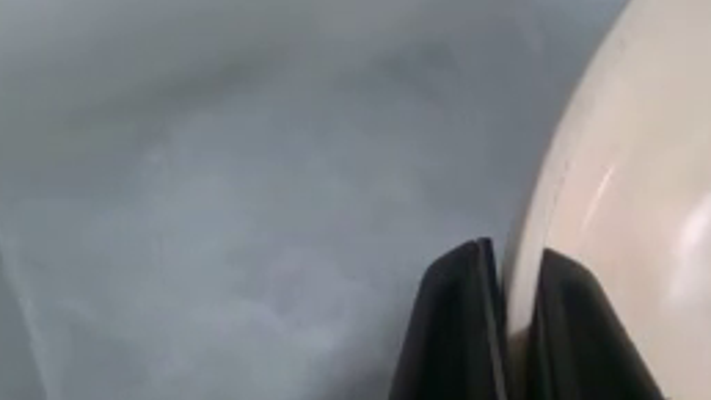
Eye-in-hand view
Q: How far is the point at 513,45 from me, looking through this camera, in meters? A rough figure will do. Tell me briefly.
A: Close to 0.73 m.
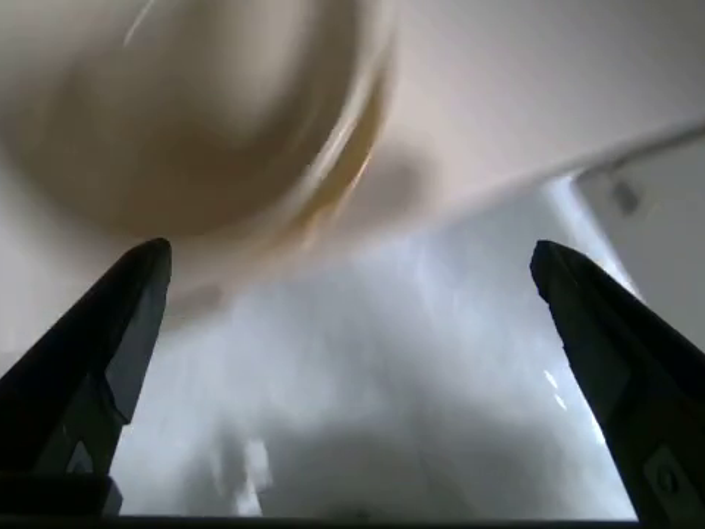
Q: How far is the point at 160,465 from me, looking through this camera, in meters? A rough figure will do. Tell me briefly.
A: Close to 0.73 m.
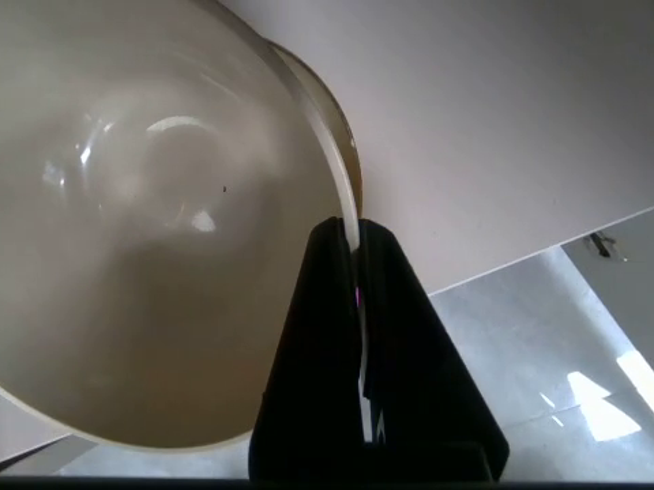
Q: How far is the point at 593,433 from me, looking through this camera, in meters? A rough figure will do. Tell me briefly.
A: Close to 0.57 m.
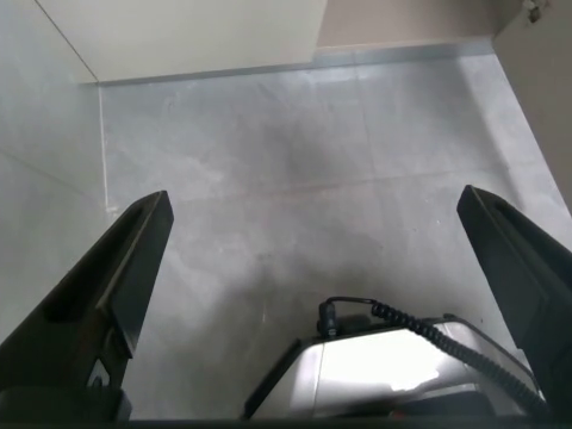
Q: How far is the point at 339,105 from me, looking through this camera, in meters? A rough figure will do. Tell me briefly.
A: Close to 0.87 m.
